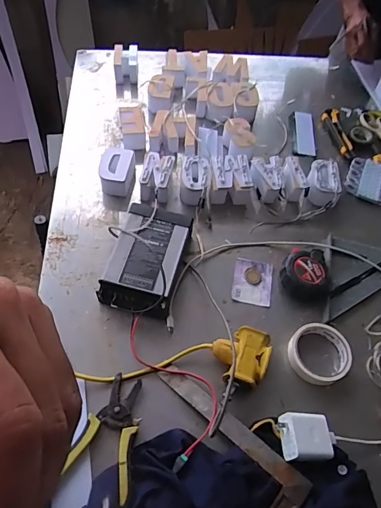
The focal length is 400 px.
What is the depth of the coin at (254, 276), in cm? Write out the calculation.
Edges: (253, 266), (253, 285)
Actual span across the line of sight ≈ 3.3 cm
Apparent span = 285 - 266 = 19 px
Depth = focal length * actual span / apparent span = 400 * 3.3 / 19 = 69.5 cm
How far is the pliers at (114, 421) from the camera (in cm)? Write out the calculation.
Edges: (119, 373), (121, 507)
Actual span across the line of sight ≈ 17.7 cm
Apparent span = sqrt((121 - 119)^2 + (507 - 373)^2) = 134 px
Depth = focal length * actual span / apparent span = 400 * 17.7 / 134 = 52.8 cm
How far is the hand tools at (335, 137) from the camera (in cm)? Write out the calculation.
Edges: (326, 109), (347, 159)
Actual span across the line of sight ≈ 12.1 cm
Apparent span = sqrt((347 - 326)^2 + (159 - 109)^2) = 54 px
Depth = focal length * actual span / apparent span = 400 * 12.1 / 54 = 89.6 cm
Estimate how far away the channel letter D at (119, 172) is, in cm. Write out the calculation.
Edges: (116, 147), (116, 197)
Actual span across the line of sight ≈ 9.4 cm
Apparent span = 197 - 147 = 50 px
Depth = focal length * actual span / apparent span = 400 * 9.4 / 50 = 75.2 cm
